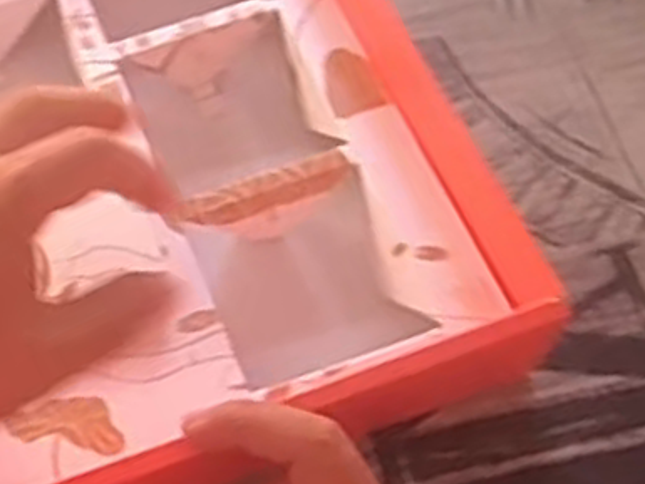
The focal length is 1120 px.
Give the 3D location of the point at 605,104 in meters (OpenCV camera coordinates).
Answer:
(0.143, -0.071, 0.596)

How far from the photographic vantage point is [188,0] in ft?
2.039

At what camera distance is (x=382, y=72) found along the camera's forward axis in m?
0.541

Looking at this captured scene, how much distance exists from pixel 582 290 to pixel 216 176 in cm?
18.9

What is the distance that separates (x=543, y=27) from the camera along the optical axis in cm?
61.9

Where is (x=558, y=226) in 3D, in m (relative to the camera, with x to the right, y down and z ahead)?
(0.111, -0.008, 0.555)

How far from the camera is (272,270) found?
53.4cm

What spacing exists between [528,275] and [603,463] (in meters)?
0.089

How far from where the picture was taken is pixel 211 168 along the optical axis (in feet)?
1.927

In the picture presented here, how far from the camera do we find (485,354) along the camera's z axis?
0.456 metres

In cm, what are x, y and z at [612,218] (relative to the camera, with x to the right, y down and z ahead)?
(13.7, -1.2, 56.2)

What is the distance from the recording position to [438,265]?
498 millimetres

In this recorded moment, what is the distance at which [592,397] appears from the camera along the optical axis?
0.515 metres

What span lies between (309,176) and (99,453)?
0.518 ft

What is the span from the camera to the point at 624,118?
59.3 cm
